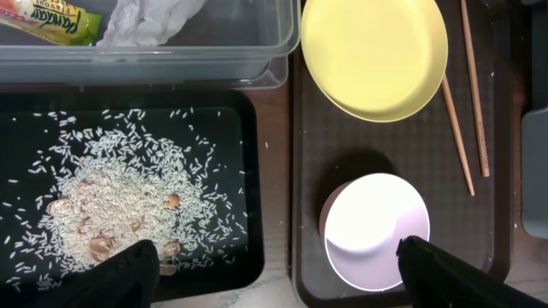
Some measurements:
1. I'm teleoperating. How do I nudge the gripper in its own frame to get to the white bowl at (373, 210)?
The TCP reaches the white bowl at (373, 210) after a tool-frame translation of 0.114m to the right, 0.129m down and 0.192m forward.
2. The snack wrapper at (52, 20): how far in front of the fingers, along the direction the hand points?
Approximately 0.200m.
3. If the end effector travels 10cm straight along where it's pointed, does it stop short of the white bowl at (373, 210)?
yes
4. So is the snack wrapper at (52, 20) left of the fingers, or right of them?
Hmm, left.
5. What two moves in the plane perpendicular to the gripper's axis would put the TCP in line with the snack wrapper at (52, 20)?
Move the gripper 0.197m to the left and 0.072m up.
